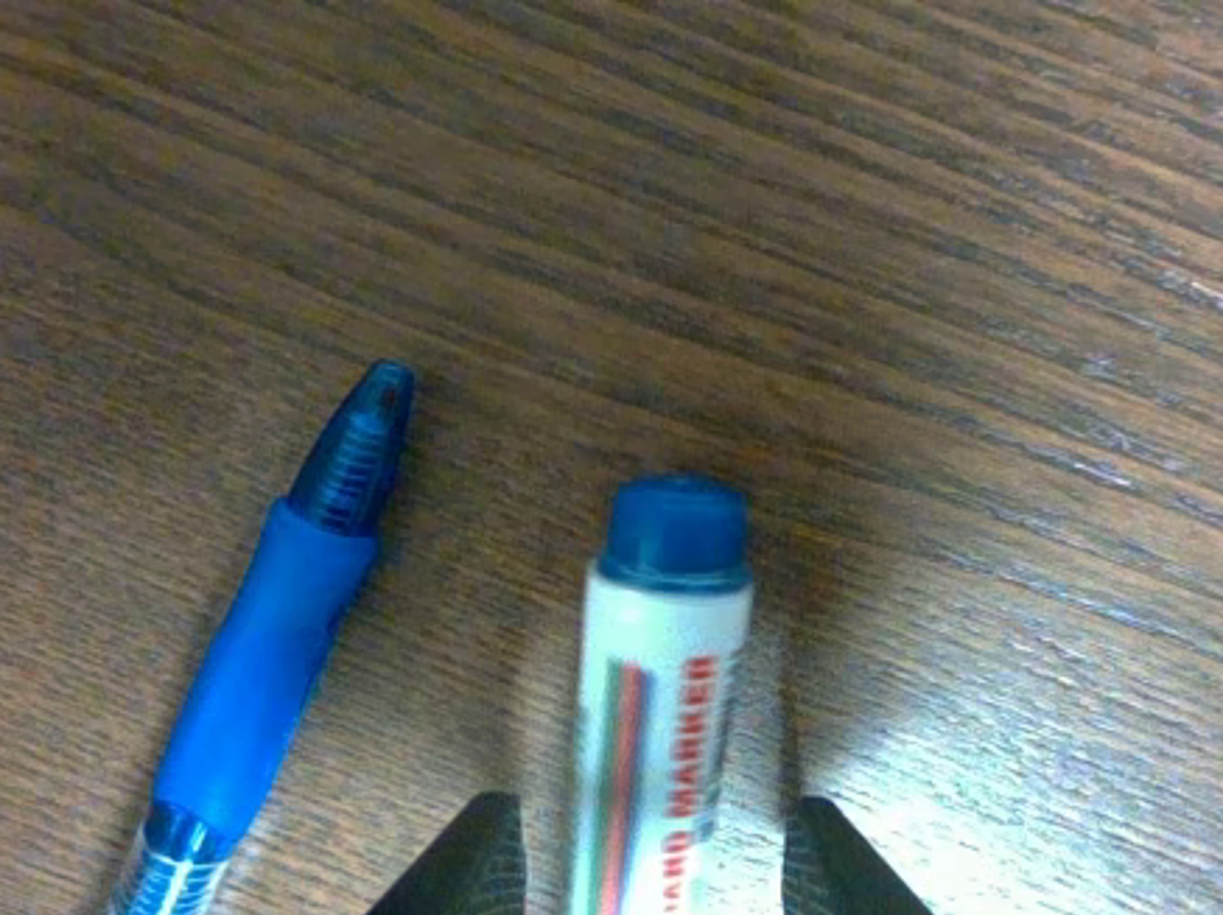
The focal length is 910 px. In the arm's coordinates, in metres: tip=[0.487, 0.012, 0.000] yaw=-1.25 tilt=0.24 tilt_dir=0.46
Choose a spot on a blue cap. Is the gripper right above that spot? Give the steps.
Blue cap: pixel (673, 549)
Spot straight below the gripper: (653, 834)
Gap right in the picture ~ 0.002 m
Gap up in the picture ~ 0.032 m
Picture right, in the arm's axes = (cos(yaw), sin(yaw)) = (cos(-1.25), sin(-1.25)) = (0.315, -0.949)
Picture up, in the arm's axes = (-sin(yaw), cos(yaw)) = (0.949, 0.315)
Move = gap right * picture right + gap up * picture up = 0.002 * (0.315, -0.949) + 0.032 * (0.949, 0.315) = (0.031, 0.008) m
New position = tip + move = (0.487, 0.012) + (0.031, 0.008) = (0.518, 0.020) m
Distance to move = sqrt(0.031**2 + 0.008**2) = 0.032 m
Lined up (within 0.02 m)? 0.032 >= 0.02, so no
